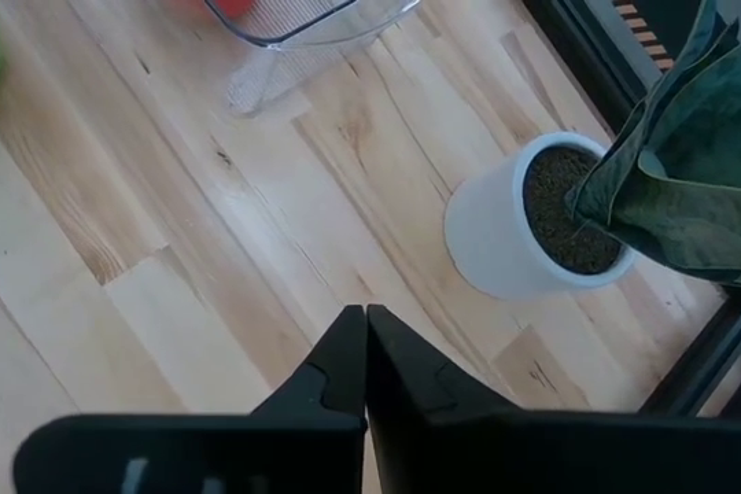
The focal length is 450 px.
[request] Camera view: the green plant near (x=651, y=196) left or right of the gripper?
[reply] right
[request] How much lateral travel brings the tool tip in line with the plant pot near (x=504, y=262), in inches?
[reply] right 4.0 in
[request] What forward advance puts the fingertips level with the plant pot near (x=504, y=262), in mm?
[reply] around 157 mm
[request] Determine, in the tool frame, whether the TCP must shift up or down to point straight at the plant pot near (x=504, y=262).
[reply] down
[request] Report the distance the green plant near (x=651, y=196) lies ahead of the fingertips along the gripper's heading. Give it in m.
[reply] around 0.082 m
